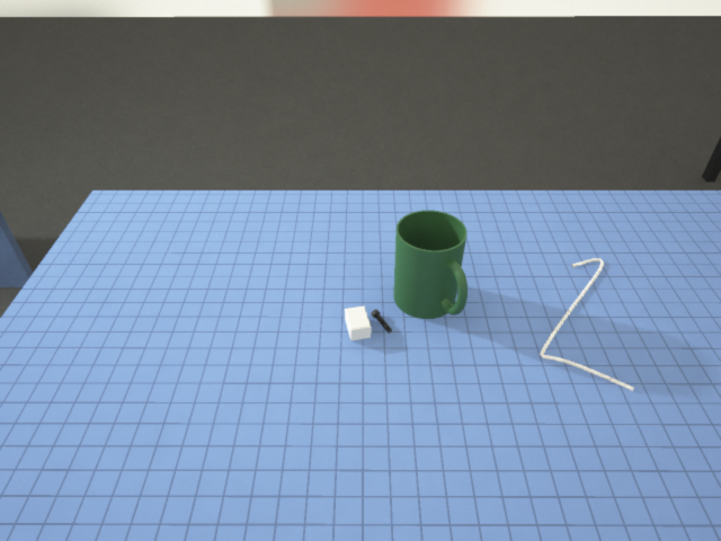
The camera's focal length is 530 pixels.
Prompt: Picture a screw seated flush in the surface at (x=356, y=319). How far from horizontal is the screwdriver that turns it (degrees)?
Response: about 90 deg

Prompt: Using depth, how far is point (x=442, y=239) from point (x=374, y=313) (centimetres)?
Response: about 11.4cm

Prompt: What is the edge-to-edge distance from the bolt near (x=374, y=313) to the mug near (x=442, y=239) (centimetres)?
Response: about 2.5cm

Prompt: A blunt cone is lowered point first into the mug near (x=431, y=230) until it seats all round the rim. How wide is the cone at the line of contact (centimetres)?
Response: about 6.9cm

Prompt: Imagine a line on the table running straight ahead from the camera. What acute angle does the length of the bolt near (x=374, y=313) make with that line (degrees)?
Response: about 29 deg

